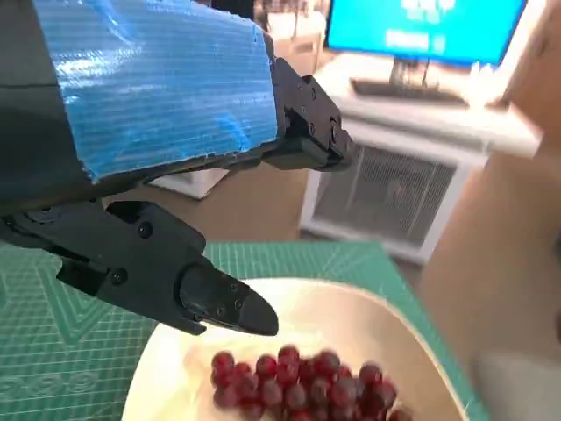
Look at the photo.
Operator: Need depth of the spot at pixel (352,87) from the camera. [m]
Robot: roughly 1.27 m
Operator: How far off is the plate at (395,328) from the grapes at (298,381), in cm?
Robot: roughly 11 cm
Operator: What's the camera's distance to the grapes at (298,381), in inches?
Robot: roughly 10 in
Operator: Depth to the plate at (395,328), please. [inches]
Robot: roughly 12 in
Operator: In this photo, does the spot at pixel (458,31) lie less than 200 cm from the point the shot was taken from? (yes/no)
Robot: yes
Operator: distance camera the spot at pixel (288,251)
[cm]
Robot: roughly 47 cm
